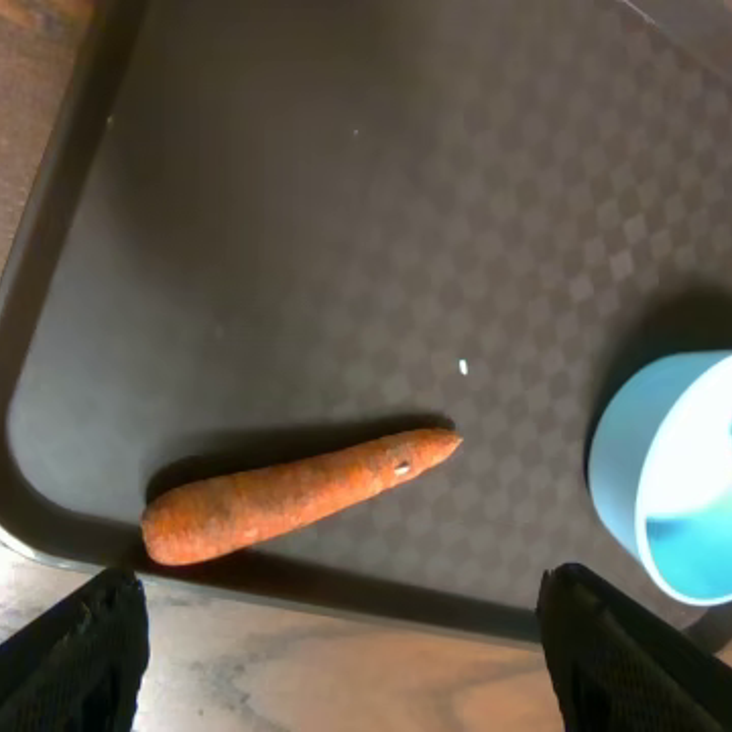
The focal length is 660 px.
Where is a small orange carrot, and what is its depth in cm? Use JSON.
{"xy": [218, 515], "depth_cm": 23.1}
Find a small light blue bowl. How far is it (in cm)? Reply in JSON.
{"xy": [688, 509], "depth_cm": 34.1}
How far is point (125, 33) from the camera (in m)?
0.216
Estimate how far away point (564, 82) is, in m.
0.276
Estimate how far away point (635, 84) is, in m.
0.289
